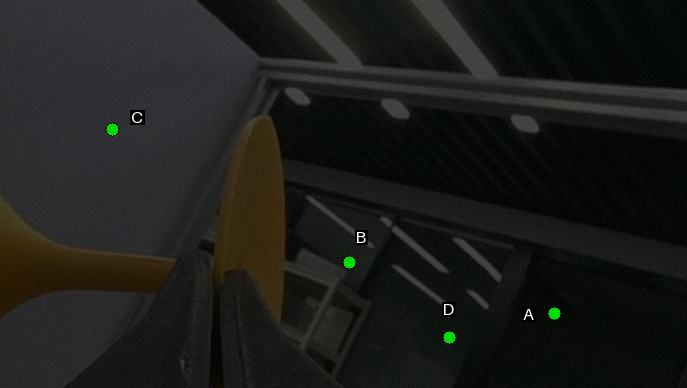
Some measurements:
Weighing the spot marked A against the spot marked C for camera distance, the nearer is the spot marked C.
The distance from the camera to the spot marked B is 5.1 m.
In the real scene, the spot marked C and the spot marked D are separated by 4.0 m, point to point.
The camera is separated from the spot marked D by 4.7 m.
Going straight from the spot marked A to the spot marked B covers 1.3 m.
